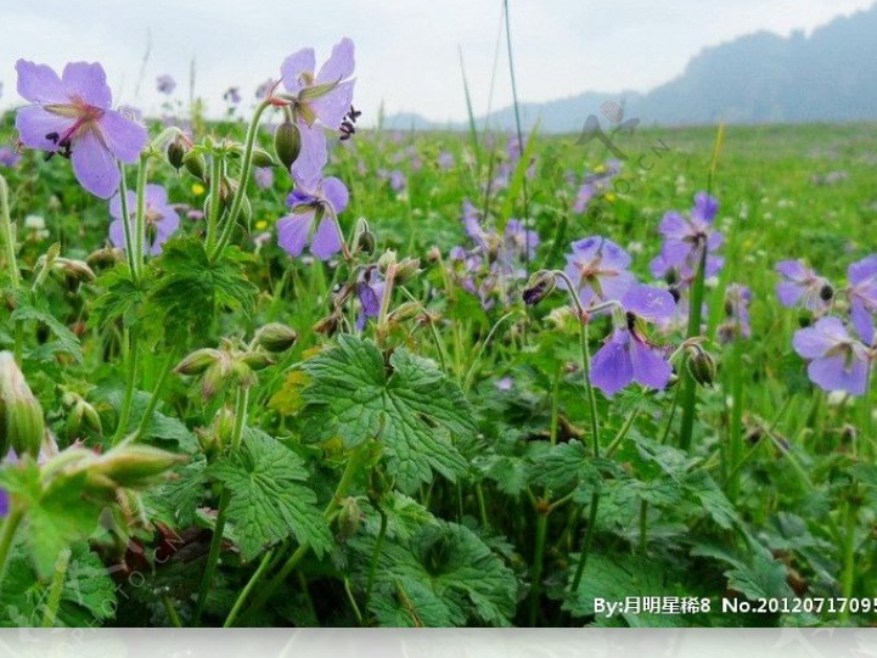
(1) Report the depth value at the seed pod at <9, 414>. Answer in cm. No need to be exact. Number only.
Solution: 26
